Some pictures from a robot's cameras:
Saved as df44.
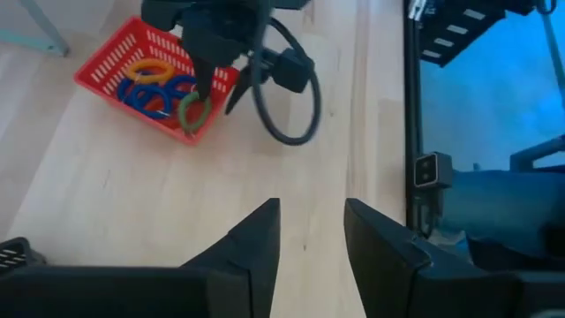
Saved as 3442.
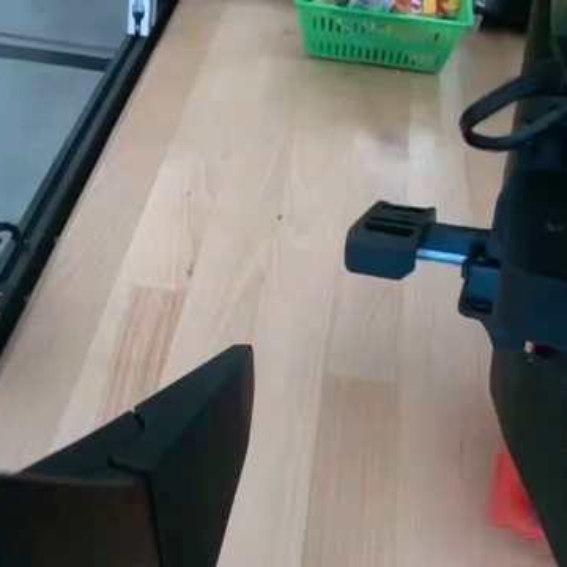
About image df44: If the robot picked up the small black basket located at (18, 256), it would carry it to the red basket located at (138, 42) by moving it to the right in the frame.
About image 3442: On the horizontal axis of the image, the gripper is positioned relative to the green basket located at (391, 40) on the left.
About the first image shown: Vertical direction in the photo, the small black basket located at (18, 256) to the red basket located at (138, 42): up.
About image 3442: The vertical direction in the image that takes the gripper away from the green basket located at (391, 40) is down.
